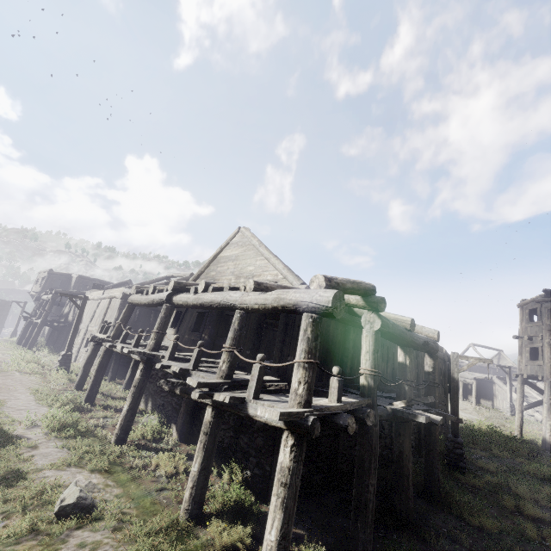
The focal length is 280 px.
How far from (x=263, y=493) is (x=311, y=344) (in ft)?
16.0

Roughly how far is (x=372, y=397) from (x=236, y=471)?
446 cm

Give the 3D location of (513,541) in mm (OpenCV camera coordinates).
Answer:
(6015, 6711, 6961)

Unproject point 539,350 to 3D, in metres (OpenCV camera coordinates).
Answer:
(18.80, 5.37, 19.62)

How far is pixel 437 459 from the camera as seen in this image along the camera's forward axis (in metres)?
8.86

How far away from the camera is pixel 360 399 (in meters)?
6.08

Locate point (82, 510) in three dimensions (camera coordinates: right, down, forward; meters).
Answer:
(-3.58, 4.36, 5.10)

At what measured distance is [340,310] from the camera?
18.2 feet

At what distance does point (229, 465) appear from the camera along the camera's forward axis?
8.38 m

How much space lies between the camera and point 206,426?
6.27 metres

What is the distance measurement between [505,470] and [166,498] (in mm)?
14606

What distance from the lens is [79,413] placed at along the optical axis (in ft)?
36.0

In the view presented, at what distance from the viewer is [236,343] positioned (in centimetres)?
694

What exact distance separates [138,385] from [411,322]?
29.9 feet

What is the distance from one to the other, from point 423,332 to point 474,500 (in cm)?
511

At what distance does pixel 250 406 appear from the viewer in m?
5.51

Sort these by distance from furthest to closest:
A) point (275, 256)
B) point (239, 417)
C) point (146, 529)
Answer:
1. point (275, 256)
2. point (239, 417)
3. point (146, 529)

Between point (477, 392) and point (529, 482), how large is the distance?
77.3 ft

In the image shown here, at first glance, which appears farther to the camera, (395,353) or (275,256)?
(395,353)

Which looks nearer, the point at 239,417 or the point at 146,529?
the point at 146,529

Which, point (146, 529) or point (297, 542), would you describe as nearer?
point (146, 529)

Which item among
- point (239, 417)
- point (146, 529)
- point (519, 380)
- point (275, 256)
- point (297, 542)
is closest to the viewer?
point (146, 529)

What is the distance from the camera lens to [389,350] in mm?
12258
